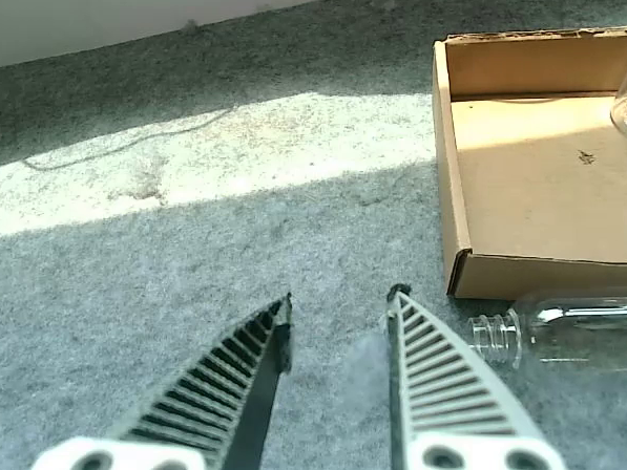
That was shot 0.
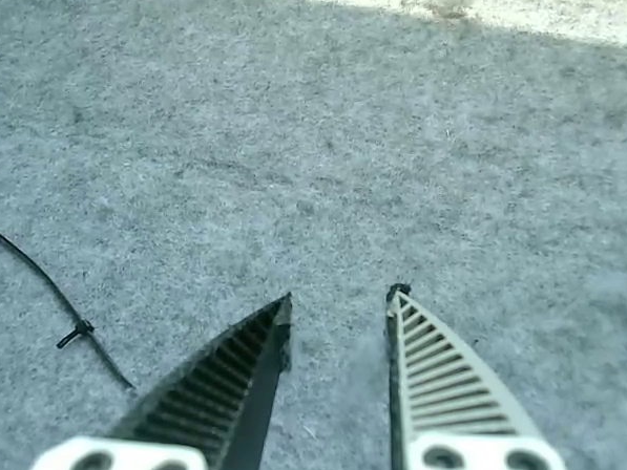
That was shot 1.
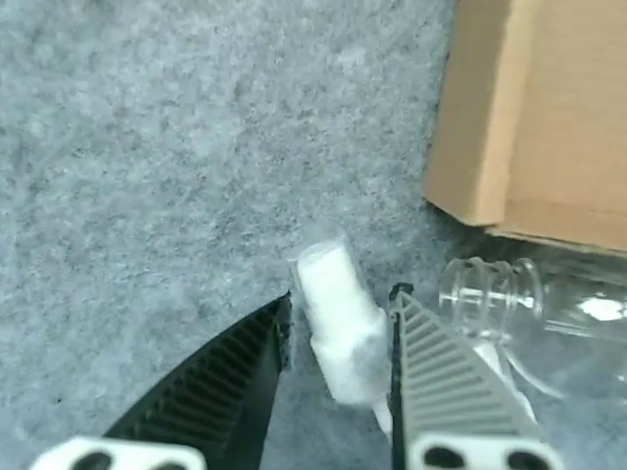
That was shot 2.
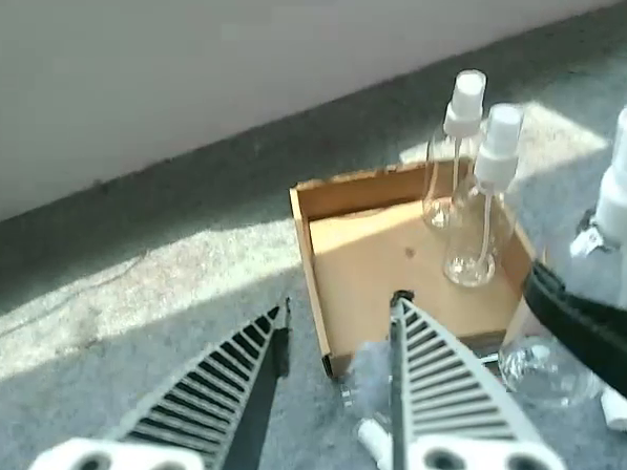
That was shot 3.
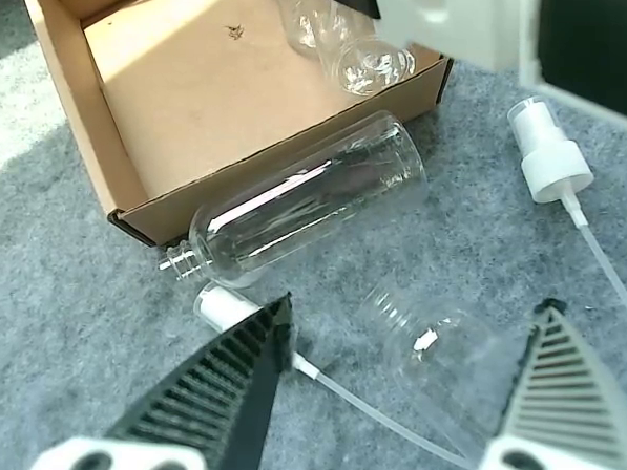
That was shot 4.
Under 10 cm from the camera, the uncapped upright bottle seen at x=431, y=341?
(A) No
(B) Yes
A
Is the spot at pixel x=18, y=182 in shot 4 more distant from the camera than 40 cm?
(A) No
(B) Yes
A
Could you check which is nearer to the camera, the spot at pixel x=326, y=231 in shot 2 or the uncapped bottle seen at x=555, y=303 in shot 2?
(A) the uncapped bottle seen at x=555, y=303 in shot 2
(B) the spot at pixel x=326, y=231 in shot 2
A
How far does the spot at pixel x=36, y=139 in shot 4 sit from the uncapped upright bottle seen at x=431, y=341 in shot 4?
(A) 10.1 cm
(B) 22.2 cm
B
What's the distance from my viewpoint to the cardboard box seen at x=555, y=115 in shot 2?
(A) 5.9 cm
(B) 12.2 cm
B
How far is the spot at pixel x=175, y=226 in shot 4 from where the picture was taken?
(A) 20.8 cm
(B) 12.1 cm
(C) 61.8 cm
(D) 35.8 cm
A
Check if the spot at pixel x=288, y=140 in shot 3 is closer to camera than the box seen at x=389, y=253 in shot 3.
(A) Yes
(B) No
B
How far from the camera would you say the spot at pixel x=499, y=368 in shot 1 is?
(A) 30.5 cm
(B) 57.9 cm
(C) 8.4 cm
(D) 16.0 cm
D
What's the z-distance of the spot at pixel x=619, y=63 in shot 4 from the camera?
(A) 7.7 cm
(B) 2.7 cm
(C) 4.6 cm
A
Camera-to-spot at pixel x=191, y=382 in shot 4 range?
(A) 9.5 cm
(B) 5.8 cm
A
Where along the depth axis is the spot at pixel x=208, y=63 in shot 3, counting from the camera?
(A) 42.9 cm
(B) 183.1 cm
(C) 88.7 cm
A
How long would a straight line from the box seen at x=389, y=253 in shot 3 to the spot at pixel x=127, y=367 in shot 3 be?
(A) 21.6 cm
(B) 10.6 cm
A
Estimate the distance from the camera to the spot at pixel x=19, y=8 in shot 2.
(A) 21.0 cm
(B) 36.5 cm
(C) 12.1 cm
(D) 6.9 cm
C
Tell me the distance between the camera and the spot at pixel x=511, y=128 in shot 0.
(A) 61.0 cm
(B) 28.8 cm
B
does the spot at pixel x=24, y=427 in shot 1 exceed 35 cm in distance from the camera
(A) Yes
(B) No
B
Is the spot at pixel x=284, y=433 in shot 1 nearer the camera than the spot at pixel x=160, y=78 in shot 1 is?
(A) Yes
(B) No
A
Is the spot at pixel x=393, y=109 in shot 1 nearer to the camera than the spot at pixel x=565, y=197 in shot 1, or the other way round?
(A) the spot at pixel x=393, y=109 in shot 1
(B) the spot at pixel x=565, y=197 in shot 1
B
